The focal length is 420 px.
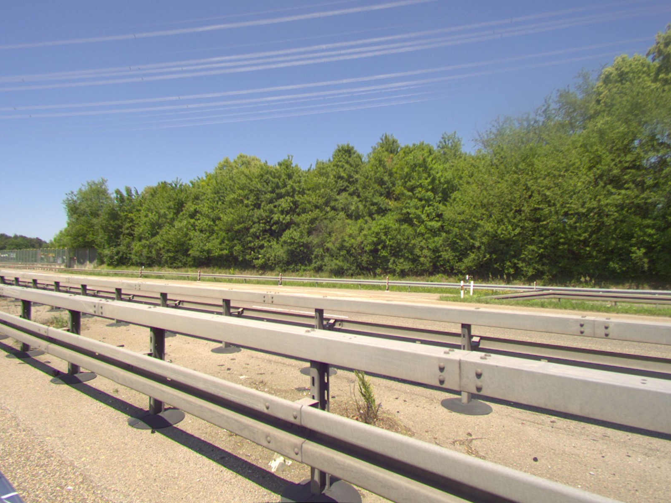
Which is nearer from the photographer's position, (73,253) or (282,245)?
(282,245)

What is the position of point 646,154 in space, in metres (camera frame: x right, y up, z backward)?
(18.46, 5.59, -26.21)

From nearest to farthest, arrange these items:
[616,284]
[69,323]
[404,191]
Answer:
[69,323]
[616,284]
[404,191]

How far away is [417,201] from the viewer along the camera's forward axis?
3596 cm

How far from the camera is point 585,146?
3252cm

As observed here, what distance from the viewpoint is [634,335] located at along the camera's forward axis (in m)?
10.4

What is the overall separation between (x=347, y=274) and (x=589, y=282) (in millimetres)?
18437

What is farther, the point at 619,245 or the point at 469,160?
the point at 469,160

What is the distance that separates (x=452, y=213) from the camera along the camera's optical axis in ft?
108

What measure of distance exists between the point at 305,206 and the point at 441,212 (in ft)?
46.8

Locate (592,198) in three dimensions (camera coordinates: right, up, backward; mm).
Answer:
(17790, 3619, -30351)

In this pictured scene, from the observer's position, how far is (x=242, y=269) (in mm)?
45639

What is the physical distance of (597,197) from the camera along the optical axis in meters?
26.8

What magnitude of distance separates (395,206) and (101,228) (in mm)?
41627

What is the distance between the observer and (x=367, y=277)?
124ft

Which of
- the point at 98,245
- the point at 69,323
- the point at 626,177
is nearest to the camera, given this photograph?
the point at 69,323

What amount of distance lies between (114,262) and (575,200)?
56200mm

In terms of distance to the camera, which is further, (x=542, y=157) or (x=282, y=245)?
(x=282, y=245)

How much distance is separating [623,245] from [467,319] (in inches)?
827

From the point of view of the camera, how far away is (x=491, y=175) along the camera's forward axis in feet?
109

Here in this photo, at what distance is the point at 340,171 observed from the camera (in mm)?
45225

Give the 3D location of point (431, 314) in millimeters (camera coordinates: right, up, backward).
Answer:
(3222, -2073, -14448)

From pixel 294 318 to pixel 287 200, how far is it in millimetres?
32433
